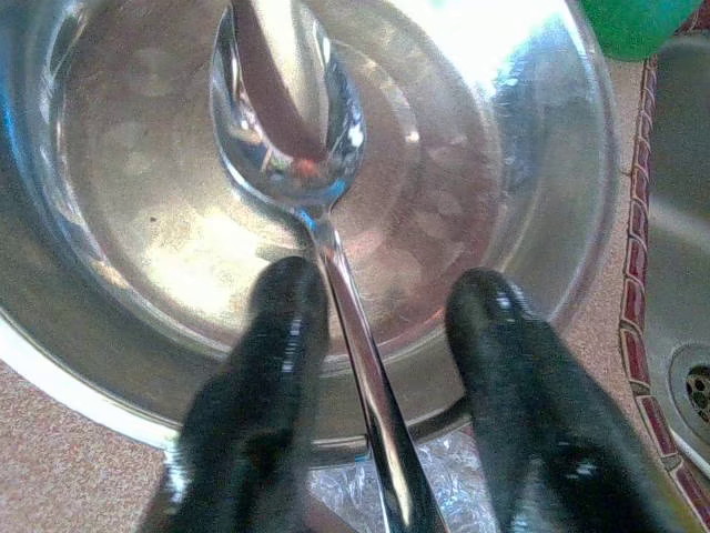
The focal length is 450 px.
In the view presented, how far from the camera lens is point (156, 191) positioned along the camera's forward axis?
12.9cm

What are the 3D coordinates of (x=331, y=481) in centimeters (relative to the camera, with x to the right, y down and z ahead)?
(-0.6, 4.6, 9.6)

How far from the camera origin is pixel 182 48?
0.466 feet

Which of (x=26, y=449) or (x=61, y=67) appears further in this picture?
(x=61, y=67)

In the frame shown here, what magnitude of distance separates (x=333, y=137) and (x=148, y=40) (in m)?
0.070

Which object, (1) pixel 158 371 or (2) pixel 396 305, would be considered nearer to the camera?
(1) pixel 158 371

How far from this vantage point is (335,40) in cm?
15.3

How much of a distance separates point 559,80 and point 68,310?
151 mm

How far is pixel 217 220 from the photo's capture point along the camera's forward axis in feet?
0.427

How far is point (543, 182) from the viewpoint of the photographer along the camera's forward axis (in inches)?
5.55

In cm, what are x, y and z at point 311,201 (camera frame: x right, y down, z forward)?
(-1.4, -1.9, 13.0)

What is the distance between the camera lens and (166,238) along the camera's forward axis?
12.6 centimetres

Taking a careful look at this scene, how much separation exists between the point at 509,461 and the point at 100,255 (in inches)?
4.39

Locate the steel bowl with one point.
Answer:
(488, 143)

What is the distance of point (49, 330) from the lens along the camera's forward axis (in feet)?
0.323

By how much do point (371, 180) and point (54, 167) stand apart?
9.0 centimetres

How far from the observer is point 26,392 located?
10.4cm
